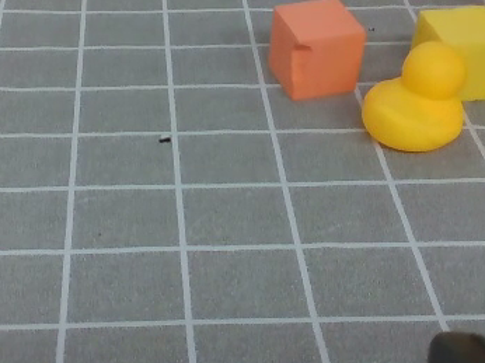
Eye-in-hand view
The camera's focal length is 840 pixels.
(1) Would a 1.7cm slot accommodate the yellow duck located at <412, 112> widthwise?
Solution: no
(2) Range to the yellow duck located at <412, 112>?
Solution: Approximately 40cm.
